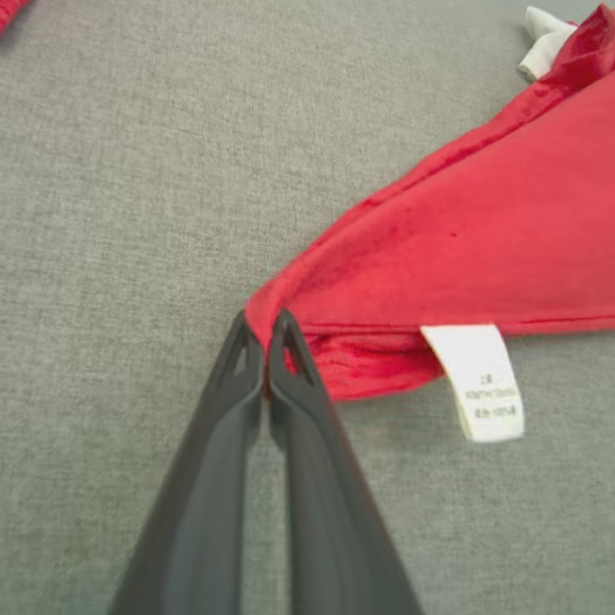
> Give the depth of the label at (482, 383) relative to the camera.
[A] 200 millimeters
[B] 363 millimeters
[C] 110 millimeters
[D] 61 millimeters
C
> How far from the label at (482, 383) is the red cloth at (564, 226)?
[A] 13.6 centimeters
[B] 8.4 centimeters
B
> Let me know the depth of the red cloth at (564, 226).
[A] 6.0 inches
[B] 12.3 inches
A
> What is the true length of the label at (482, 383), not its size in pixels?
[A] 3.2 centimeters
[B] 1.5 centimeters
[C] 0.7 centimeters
A
